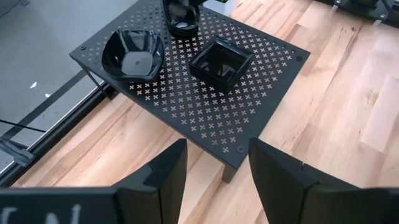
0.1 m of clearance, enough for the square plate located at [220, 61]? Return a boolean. true
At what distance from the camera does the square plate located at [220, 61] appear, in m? 0.268 m
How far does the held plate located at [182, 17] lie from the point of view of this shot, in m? 0.317 m
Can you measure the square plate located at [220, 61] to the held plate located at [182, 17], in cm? 11.1 cm
